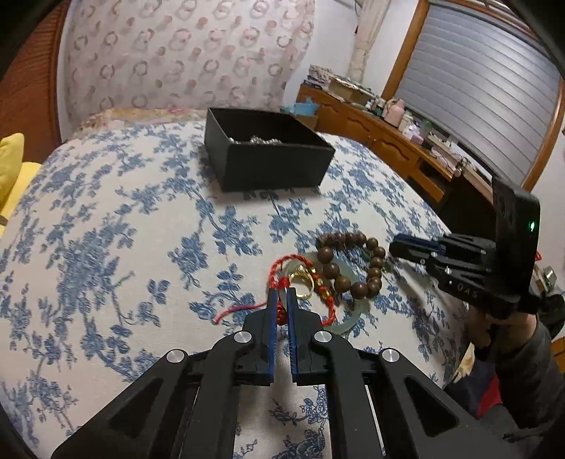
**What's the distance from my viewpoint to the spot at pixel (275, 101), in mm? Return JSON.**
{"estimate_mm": 1903}

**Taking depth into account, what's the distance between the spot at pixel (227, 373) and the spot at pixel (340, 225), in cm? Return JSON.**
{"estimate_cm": 20.2}

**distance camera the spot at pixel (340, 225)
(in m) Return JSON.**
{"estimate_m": 0.233}

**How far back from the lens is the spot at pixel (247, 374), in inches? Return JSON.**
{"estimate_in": 2.5}

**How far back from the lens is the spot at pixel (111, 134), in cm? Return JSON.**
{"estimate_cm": 24.7}

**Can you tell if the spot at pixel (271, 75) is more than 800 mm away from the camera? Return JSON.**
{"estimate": true}

